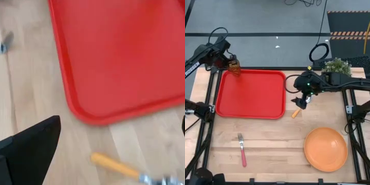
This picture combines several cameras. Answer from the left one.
Input: how much further does the gripper need to advance to be level with the orange-handled spoon located at (117, 165)
In inches, please. Digits only.
Output: 5.9
